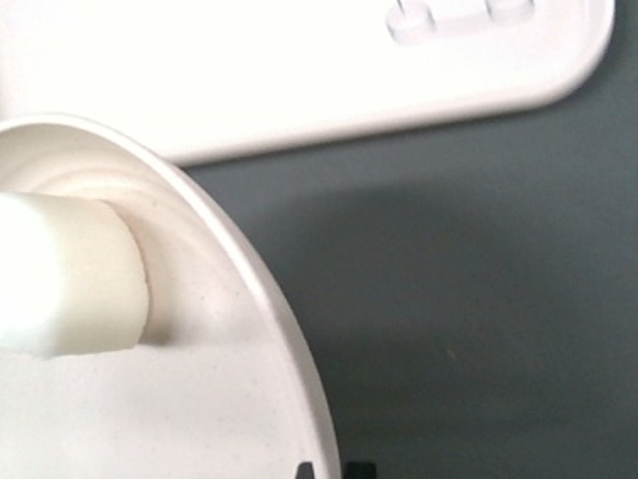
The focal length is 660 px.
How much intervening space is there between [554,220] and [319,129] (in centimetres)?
11.0

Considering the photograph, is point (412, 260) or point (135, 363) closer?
point (135, 363)

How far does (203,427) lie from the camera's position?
0.204 meters

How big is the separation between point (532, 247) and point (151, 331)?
0.160m

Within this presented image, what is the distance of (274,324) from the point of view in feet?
0.518

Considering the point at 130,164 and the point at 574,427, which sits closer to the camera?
the point at 130,164

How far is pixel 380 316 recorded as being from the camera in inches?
11.85

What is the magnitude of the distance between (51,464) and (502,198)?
20.7 centimetres

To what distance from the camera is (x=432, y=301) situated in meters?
0.292

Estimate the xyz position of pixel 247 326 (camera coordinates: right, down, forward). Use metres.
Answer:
(-0.021, 0.025, 0.190)

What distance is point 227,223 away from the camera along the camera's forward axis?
0.161 m

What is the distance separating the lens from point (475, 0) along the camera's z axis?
0.883 ft

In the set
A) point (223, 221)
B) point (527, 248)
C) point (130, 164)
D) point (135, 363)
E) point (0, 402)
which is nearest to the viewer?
point (223, 221)

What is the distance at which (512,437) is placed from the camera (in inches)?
11.28

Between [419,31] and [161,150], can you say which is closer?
[419,31]

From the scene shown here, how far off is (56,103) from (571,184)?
0.253m

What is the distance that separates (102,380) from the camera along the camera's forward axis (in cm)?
22.9

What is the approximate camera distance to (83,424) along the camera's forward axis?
236 mm

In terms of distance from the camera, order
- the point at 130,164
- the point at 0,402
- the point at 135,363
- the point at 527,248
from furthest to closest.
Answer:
the point at 527,248 → the point at 0,402 → the point at 135,363 → the point at 130,164

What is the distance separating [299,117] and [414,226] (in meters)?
0.072

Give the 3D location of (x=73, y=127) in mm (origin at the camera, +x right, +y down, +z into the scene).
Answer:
(-68, -31, 188)

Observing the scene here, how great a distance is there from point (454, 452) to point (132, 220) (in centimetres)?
18.3

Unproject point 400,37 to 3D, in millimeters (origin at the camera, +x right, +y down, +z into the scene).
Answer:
(35, -85, 281)
